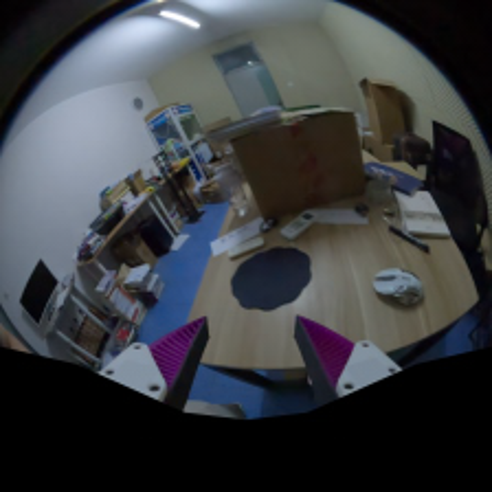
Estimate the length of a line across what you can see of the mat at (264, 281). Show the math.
Physical size ≈ 21.6 cm
Edges: (233, 294), (310, 263)
Size in pixels = √((310 − 233)² + (294 − 263)²) = 83 px
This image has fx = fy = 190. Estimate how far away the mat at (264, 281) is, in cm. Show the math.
Depth = focal length × physical size ÷ size in pixels = 190 × 21.6 ÷ 83 = 49.4 cm
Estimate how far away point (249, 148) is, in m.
0.526
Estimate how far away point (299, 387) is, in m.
0.774
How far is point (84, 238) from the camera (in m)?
1.383
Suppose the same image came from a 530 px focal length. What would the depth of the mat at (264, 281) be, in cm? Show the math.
Depth = focal length × physical size ÷ size in pixels = 530 × 21.6 ÷ 83 = 137.9 cm
